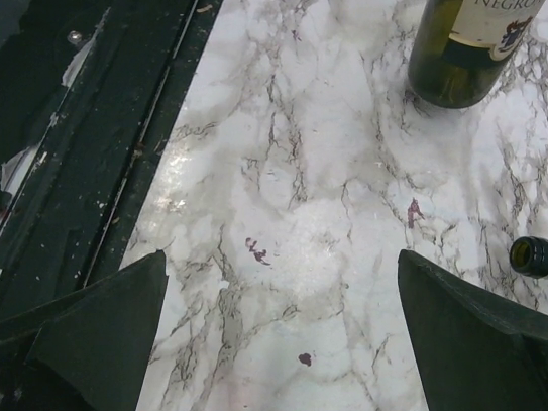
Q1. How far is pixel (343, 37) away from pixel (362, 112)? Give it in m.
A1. approximately 0.089 m

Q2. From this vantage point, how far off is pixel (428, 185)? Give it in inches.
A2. approximately 13.2 in

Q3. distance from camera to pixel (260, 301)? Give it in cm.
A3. approximately 28.0 cm

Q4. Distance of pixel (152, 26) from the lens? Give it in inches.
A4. approximately 14.4 in

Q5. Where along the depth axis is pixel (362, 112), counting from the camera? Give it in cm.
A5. approximately 35.7 cm

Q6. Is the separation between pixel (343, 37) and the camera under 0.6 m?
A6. yep

